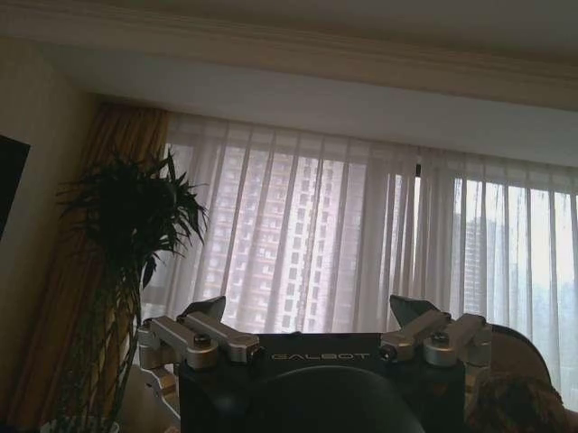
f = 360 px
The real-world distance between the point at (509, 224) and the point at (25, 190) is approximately 333 cm.
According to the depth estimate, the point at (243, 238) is 261 cm from the camera.
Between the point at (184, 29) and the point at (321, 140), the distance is 127 cm.
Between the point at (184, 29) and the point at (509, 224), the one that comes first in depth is the point at (184, 29).
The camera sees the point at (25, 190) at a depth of 211 cm.
